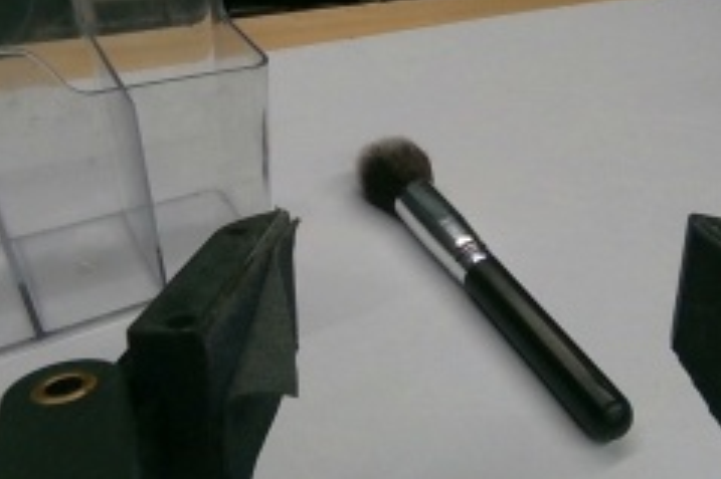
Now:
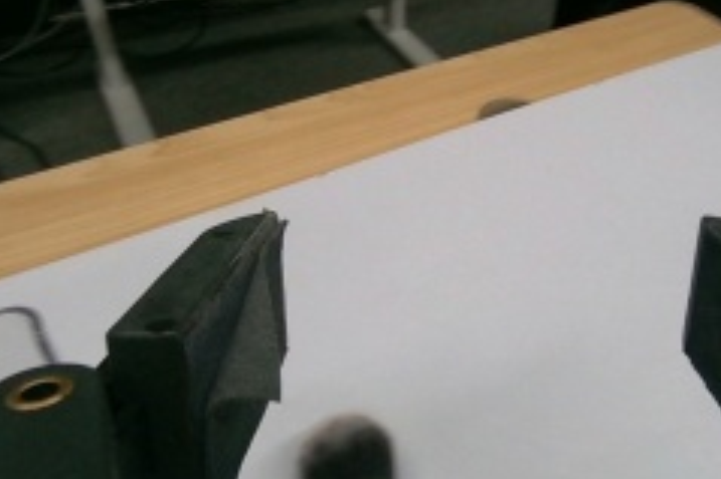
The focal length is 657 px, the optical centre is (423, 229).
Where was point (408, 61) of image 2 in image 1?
hidden
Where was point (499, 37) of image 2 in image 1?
hidden
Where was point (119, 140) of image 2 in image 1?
hidden
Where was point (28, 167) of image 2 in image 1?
hidden
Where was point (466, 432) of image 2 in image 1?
[477, 180]
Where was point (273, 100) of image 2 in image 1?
hidden
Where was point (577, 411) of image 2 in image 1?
[562, 175]
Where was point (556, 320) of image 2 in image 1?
[543, 130]
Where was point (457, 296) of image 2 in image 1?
[464, 111]
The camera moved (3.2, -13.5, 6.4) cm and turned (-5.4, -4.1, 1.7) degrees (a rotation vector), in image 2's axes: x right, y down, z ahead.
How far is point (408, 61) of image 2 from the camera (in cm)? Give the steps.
In image 1: hidden, so can't triangulate
Depth ≈ 177.5 cm
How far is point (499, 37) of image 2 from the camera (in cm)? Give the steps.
In image 1: hidden, so can't triangulate
Depth ≈ 190.7 cm
